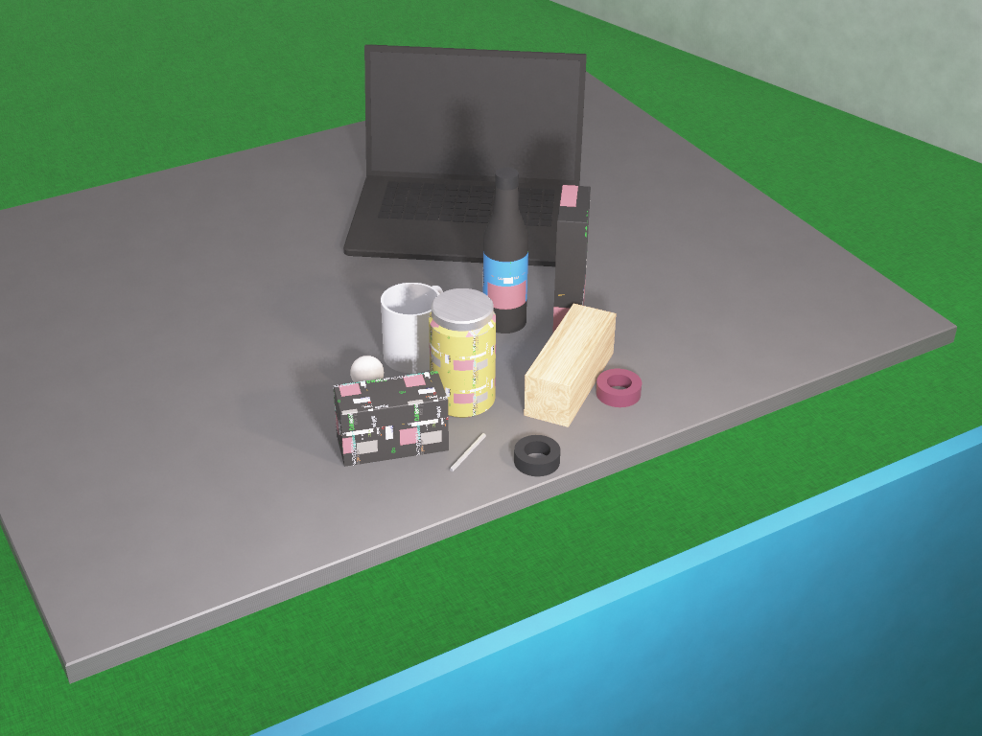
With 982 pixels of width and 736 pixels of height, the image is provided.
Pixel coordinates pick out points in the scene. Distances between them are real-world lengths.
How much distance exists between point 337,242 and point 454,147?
25.9 cm

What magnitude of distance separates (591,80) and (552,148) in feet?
1.349

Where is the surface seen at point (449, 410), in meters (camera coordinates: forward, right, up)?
(1.786, -0.052, -0.053)

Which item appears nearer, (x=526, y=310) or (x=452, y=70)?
(x=526, y=310)

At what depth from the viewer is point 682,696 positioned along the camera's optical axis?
4.565 feet

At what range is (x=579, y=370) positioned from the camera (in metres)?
1.770

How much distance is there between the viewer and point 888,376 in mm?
3445

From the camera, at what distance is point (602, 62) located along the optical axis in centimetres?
486.7

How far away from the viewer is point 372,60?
2191 mm

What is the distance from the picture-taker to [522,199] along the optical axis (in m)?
2.213

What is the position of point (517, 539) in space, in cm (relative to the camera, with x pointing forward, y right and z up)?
(297.8, 5.5, -35.7)

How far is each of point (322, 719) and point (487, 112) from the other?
1.273 meters

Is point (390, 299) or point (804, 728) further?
point (390, 299)

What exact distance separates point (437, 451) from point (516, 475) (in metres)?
0.104

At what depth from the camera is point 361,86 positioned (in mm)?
4703

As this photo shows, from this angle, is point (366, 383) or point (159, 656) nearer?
point (366, 383)

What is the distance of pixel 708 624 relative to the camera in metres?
1.346
